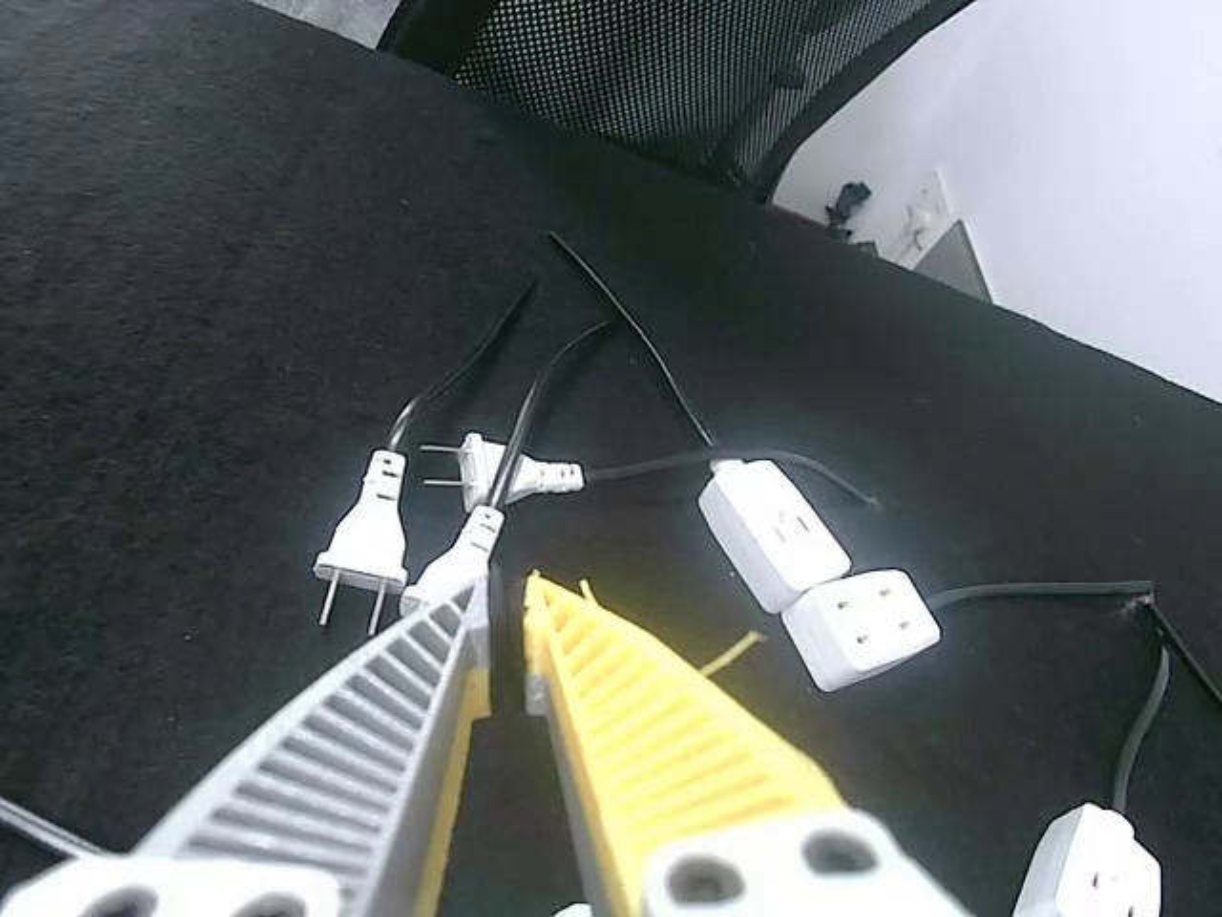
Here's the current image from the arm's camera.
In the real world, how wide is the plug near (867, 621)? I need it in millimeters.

29

